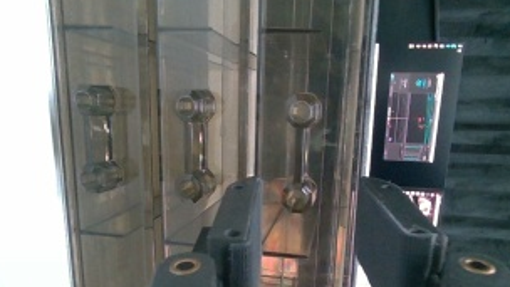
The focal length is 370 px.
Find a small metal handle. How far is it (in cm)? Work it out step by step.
Location: (195, 103)
Edges: (196, 89), (196, 200)
Apparent span = 200 − 89 = 111 px
Real span ≈ 2.9 cm
Distance = focal length × real span / apparent span = 370 × 2.9 / 111 = 9.7 cm
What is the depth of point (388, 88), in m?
1.61
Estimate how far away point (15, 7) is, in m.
0.10
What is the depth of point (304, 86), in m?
0.09
